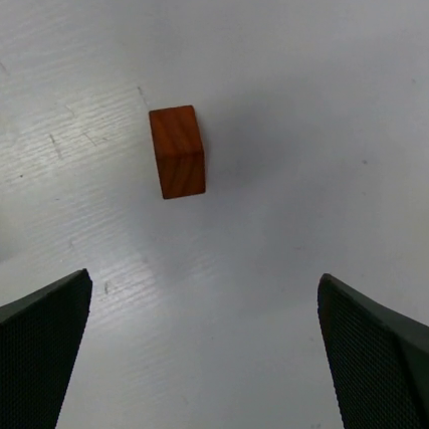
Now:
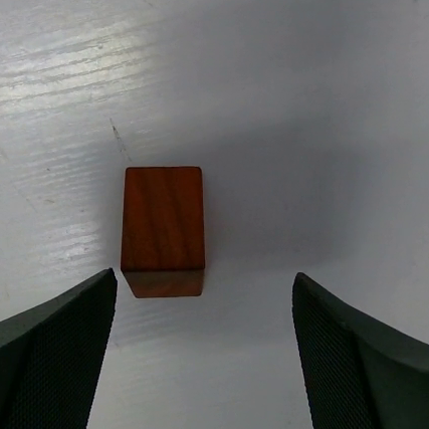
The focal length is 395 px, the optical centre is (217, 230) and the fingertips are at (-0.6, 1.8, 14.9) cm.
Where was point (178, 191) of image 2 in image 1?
[181, 118]
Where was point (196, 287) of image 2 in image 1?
[201, 181]
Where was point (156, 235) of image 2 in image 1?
[173, 141]
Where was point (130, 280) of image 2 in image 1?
[160, 174]
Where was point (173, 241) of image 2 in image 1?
[184, 142]
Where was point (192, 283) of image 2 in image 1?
[198, 175]
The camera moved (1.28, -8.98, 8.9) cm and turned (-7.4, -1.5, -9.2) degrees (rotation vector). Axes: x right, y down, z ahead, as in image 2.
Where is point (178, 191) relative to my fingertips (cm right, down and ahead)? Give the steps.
In image 1: (181, 118)
Lens distortion: small
Corrected for the turn = (181, 118) rotated by (7.4, 1.5, 9.2) degrees = (213, 57)
Shift in y = 57 - 191 = -134 px
Pixels from centre = 57 - 230 = -173 px
Depth = (focal length · move down - pixels from centre · move ahead) / shift = (395 · (-8.98) - (-173) · 8.9) / (-134) = (-3547.1 - (-1539.7)) / (-134) = -2007.4 / (-134) = 15.0 cm
Right of the camera = (x - centre x) · depth / focal length = (178 - 217) · 15.0 / 395 = -1.5 cm
Down from the camera = (y - centre y) · depth / focal length = (191 - 230) · 15.0 / 395 = -1.5 cm
From the fingertips = (right, down, depth) - fingertips = (-1.5, -1.5, 15.0) - (-0.6, 1.8, 14.9) = (-0.9, -3.3, 0.1) cm
Between the fingers? no
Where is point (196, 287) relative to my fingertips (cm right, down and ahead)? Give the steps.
In image 1: (201, 181)
Lens distortion: small
Corrected for the turn = (201, 181) rotated by (7.4, 1.5, 9.2) degrees = (223, 127)
Shift in y = 127 - 287 = -160 px
Pixels from centre = 127 - 230 = -103 px
Depth = (focal length · move down - pixels from centre · move ahead) / shift = (395 · (-8.98) - (-103) · 8.9) / (-160) = (-3547.1 - (-916.7)) / (-160) = -2630.4 / (-160) = 16.4 cm
Right of the camera = (x - centre x) · depth / focal length = (196 - 217) · 16.4 / 395 = -0.9 cm
Down from the camera = (y - centre y) · depth / focal length = (287 - 230) · 16.4 / 395 = 2.4 cm
From the fingertips = (right, down, depth) - fingertips = (-0.9, 2.4, 16.4) - (-0.6, 1.8, 14.9) = (-0.3, 0.6, 1.5) cm
Between the fingers? maybe
